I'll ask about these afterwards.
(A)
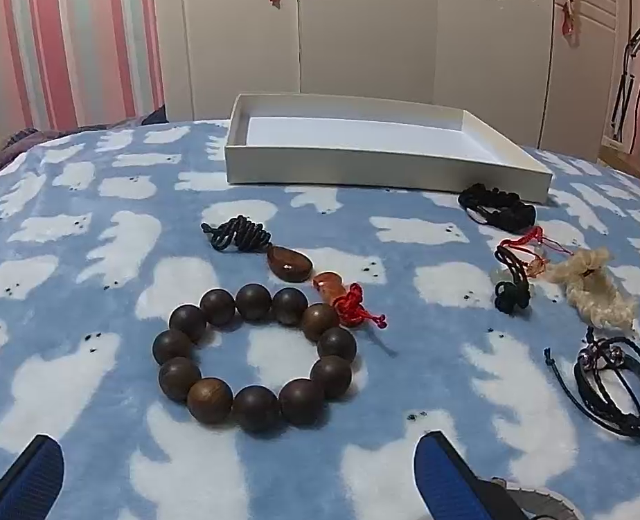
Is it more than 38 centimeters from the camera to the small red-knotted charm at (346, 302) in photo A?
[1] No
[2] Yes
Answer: 1
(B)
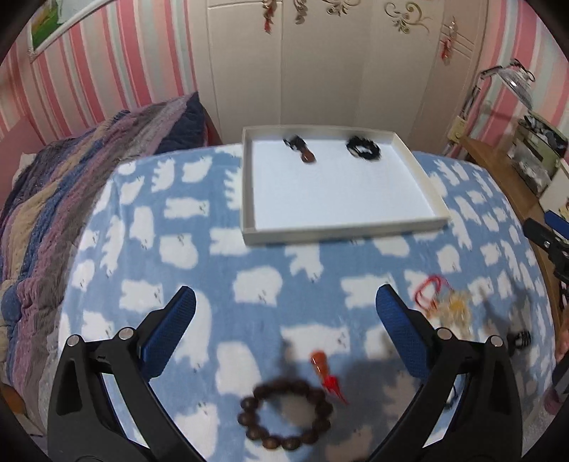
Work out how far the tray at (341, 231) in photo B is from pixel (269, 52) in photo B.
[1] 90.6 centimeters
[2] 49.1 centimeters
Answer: 1
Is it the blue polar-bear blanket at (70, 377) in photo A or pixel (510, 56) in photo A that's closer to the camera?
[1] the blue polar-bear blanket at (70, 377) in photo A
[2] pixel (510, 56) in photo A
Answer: 1
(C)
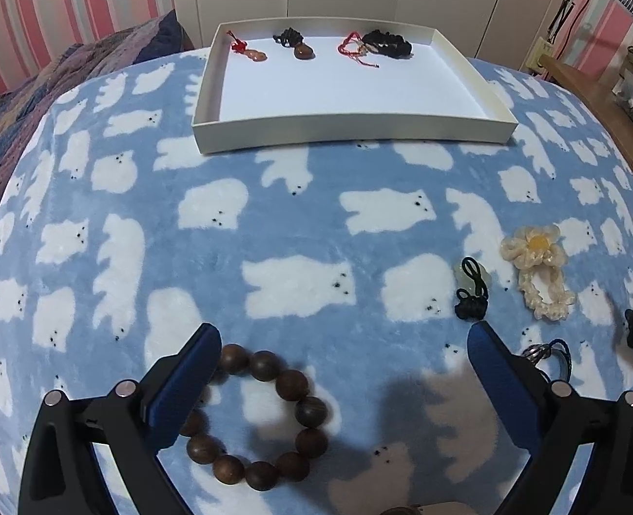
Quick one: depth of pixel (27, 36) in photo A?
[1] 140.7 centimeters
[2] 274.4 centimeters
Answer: 1
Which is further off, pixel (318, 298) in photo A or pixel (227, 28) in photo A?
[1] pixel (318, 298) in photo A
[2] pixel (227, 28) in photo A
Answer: 2
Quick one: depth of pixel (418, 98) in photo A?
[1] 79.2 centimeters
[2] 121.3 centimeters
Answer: 2
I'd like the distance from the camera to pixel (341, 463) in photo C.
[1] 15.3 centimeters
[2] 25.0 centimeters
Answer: 1
